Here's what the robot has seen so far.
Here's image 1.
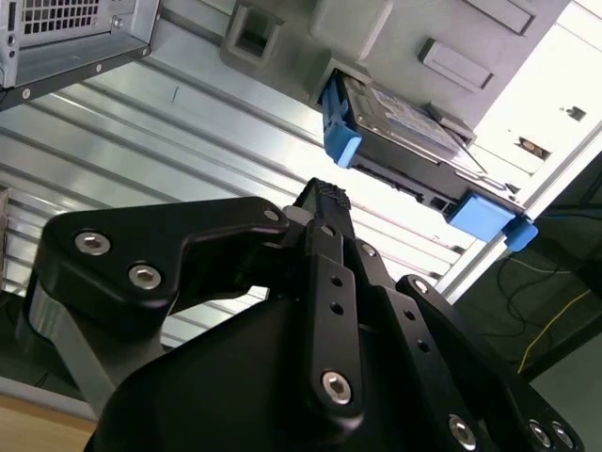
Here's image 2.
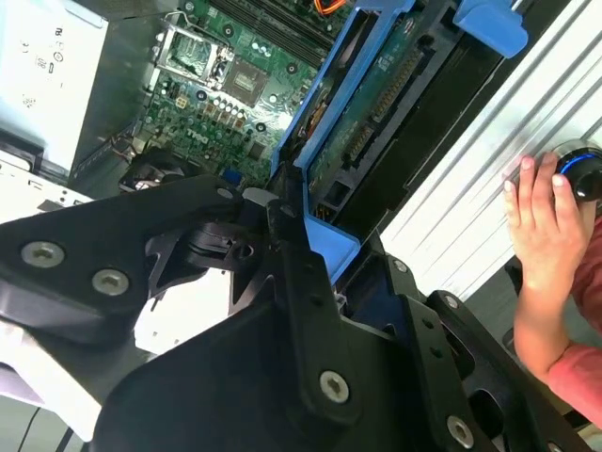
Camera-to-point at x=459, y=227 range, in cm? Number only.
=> 52.9
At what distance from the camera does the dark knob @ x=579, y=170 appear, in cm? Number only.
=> 43.2
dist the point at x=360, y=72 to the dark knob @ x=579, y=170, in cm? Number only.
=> 42.9
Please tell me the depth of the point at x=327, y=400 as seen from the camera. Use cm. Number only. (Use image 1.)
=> 6.0
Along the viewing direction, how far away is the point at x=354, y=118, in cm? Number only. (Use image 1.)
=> 17.6
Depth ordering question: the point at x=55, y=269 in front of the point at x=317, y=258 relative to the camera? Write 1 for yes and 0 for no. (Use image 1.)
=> 1
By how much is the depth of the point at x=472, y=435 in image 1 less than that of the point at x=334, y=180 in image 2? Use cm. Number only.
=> 5.8
